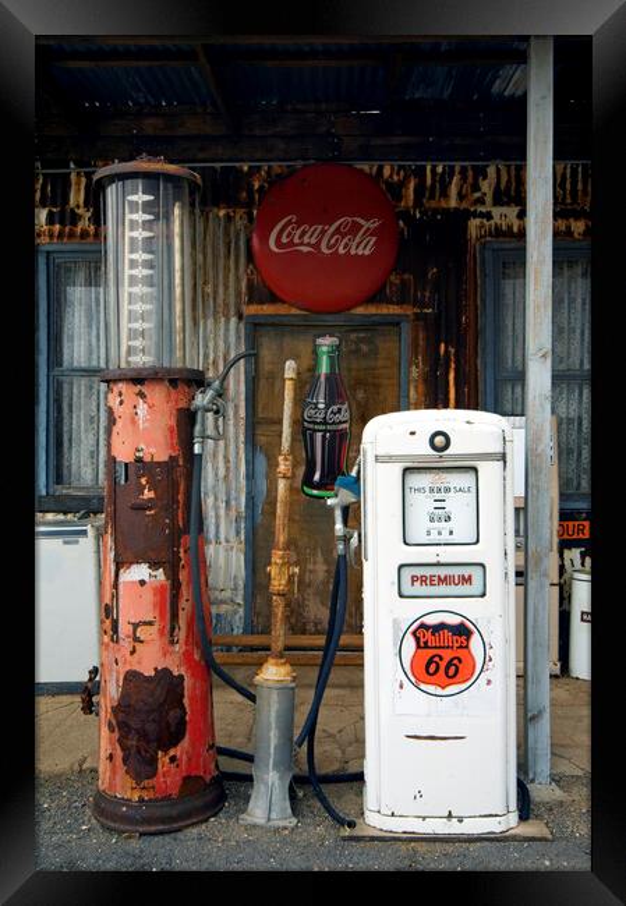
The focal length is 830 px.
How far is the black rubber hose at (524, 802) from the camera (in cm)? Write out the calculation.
Edge pixels: (521, 778), (524, 821)
Real size ~ 19.4 cm
Size in pixels = sqrt((524 - 521)**2 + (821 - 778)**2) = 43 px
Depth = focal length * real size / size in pixels = 830 * 19.4 / 43 = 374.5 cm
